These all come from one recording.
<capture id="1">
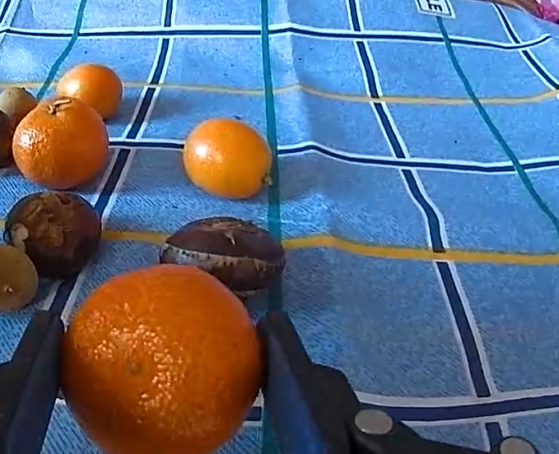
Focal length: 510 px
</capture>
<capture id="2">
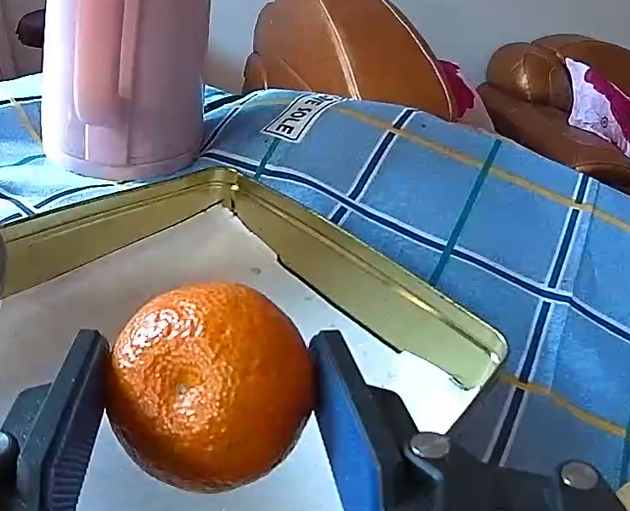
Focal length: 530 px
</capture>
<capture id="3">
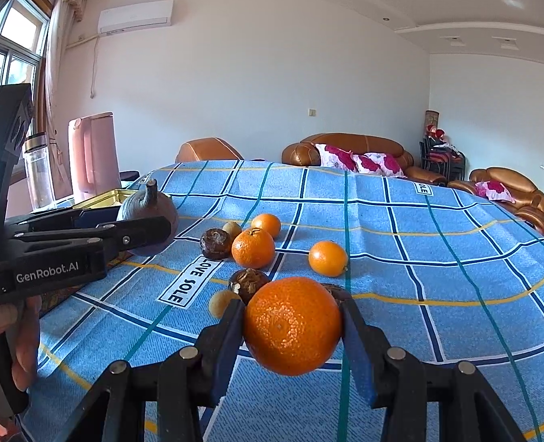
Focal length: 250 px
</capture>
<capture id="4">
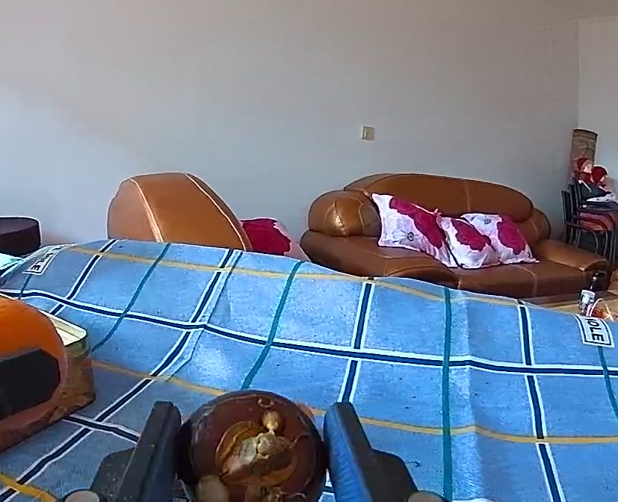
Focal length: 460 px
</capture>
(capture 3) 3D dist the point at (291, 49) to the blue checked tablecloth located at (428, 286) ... 309 cm
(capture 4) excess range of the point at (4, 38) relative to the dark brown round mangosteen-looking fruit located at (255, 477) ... 183 cm
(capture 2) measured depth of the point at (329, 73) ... 126 cm
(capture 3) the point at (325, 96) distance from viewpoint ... 283 cm
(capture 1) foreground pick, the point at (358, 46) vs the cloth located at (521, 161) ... the cloth located at (521, 161)
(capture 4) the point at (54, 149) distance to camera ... 221 cm
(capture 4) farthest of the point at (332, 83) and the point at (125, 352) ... the point at (332, 83)
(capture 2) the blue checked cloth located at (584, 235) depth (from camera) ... 34 cm
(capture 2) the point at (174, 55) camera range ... 35 cm
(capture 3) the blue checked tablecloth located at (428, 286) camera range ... 22 cm
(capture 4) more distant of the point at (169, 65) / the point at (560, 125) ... the point at (560, 125)
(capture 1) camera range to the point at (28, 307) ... 17 cm
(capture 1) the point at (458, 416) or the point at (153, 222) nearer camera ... the point at (458, 416)
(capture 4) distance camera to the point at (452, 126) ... 328 cm
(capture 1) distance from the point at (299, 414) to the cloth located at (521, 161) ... 26 cm
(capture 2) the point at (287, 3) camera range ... 156 cm
